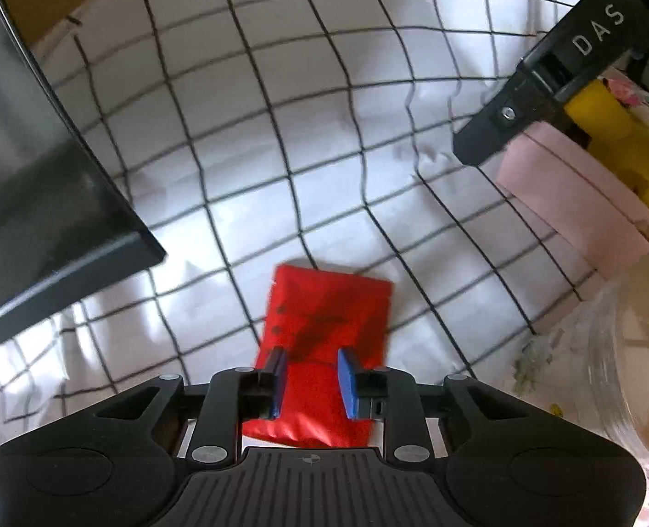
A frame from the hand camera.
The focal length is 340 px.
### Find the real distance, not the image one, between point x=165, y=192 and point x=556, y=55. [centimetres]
19.7 cm

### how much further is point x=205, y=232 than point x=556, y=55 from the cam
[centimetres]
Looks like 10.8 cm.

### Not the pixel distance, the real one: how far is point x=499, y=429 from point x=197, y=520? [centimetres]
I'd say 6.3 cm.

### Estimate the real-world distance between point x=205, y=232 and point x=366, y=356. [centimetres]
Looks like 11.1 cm.

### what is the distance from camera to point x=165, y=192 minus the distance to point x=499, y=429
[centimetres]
Point x=165, y=192 is farther by 11.7 cm.

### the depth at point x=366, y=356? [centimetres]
The depth is 17.1 cm.

